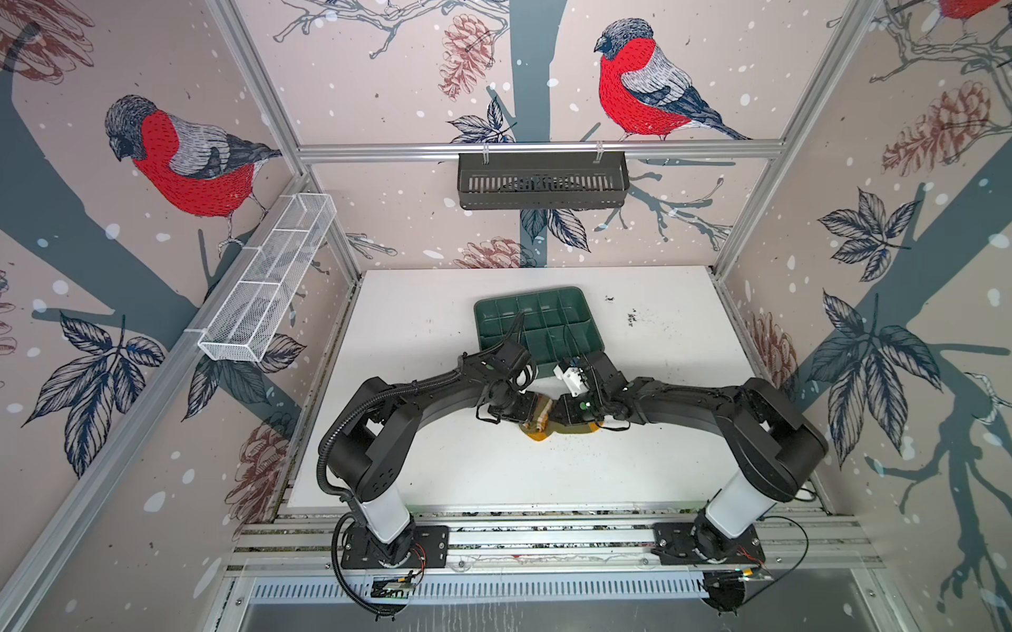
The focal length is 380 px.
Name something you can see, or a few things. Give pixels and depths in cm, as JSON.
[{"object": "horizontal aluminium frame bar", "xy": [715, 149], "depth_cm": 93.2}, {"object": "black hanging wire basket", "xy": [485, 181], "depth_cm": 95.2}]
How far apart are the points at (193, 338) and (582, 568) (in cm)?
79.8
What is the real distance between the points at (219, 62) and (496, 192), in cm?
62.5
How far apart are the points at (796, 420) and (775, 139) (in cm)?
76.3
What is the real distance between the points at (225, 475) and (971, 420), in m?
1.243
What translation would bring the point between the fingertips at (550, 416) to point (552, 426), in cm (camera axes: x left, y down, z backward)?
-0.3, 1.7, 1.6
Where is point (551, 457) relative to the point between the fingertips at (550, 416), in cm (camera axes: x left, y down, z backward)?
0.0, 8.3, 3.0
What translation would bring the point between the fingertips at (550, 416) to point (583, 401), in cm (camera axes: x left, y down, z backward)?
-6.1, -6.2, 10.1
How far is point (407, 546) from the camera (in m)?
0.674
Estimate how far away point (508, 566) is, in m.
0.726
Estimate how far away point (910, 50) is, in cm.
64.4
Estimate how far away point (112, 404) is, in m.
0.537
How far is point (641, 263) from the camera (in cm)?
125.5
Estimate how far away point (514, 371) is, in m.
0.749
